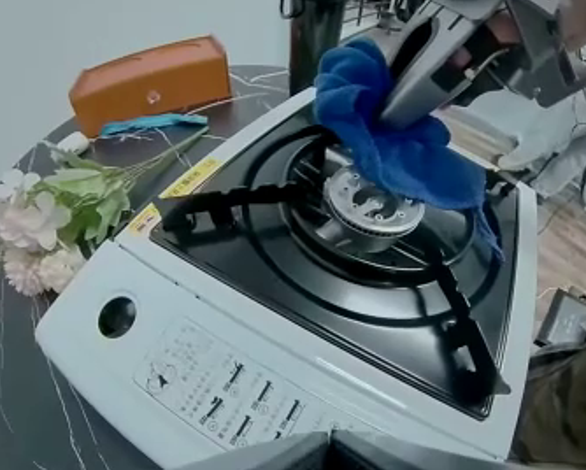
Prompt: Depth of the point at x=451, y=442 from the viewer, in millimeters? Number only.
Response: 83

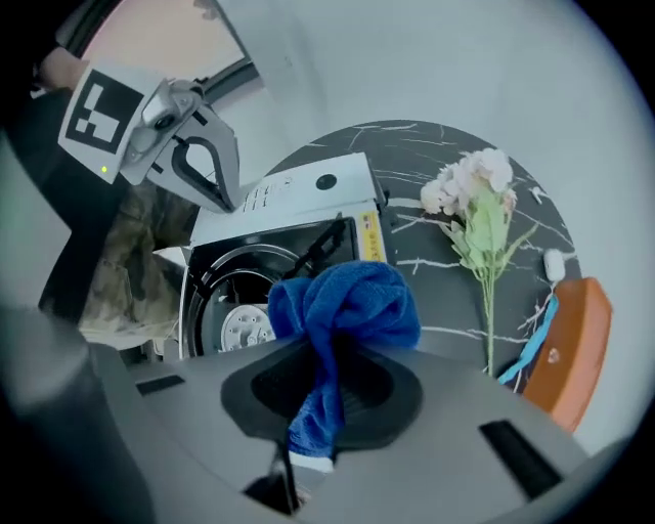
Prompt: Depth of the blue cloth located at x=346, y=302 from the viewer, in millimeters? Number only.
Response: 96

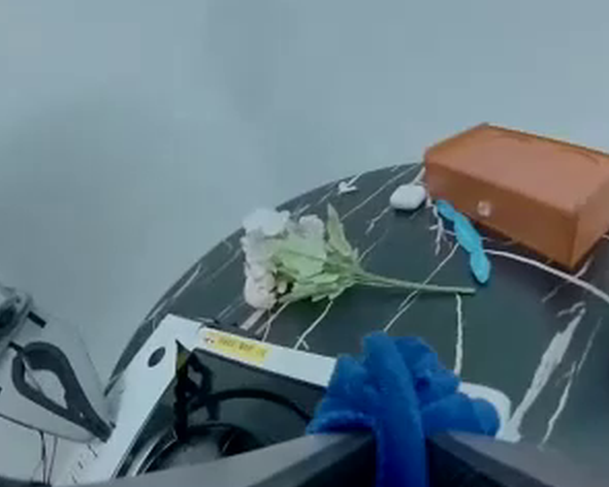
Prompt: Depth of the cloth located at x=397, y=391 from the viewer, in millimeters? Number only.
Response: 94

